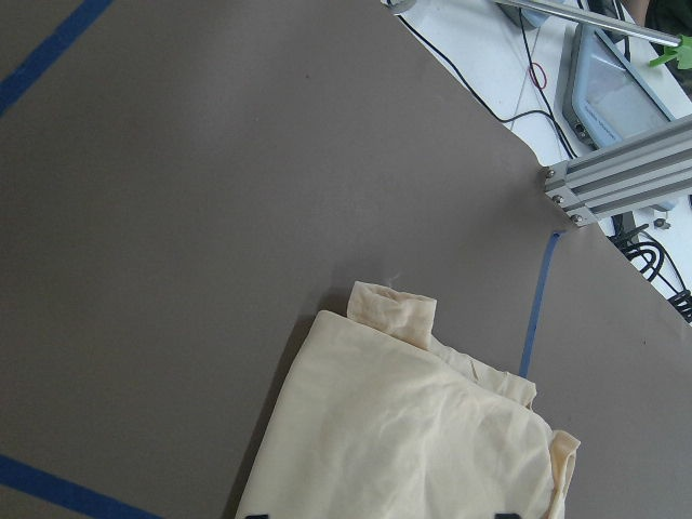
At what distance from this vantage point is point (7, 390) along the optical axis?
21.9 cm

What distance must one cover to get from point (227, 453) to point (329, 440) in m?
0.063

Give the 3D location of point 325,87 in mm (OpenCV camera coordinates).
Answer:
(-15, -126, 362)

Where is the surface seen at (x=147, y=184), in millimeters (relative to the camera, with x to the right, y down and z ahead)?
(-108, -43, 274)

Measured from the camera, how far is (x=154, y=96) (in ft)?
0.938

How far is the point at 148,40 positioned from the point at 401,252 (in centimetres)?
21.3

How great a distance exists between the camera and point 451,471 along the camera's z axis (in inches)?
13.90

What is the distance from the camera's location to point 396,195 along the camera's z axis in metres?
0.381

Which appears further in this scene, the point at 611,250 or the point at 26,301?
the point at 611,250

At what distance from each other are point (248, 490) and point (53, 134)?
0.209 m

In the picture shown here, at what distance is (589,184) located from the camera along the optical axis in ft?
1.532

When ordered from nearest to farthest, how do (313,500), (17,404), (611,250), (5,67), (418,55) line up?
(17,404)
(5,67)
(313,500)
(418,55)
(611,250)

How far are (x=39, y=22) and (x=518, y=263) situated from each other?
38.8 centimetres

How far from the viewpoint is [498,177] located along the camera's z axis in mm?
459

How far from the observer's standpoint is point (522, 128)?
2.287ft

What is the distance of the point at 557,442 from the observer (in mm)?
429

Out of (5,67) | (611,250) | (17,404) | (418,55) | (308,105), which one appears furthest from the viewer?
(611,250)

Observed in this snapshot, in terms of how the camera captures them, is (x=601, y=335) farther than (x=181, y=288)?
Yes

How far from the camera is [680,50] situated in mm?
925

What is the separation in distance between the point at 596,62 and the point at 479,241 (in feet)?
1.889

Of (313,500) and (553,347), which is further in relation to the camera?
(553,347)

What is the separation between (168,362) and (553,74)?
742 mm

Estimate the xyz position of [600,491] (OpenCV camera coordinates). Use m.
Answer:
(0.230, 0.207, 0.453)
